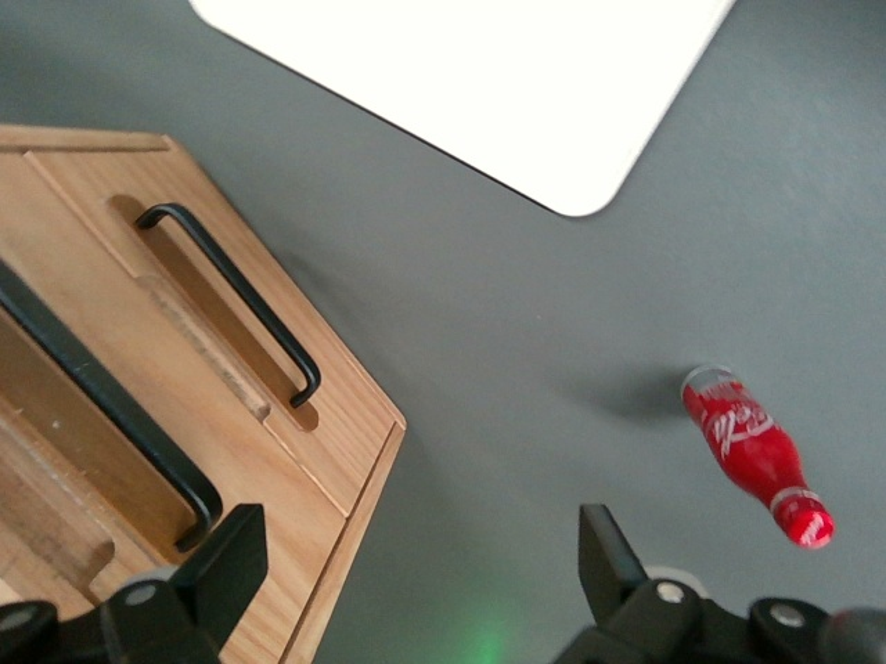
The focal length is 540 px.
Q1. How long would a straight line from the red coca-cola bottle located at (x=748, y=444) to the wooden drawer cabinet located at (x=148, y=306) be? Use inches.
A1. around 16.4 in

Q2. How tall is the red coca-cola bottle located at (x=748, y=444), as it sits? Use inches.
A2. around 7.5 in

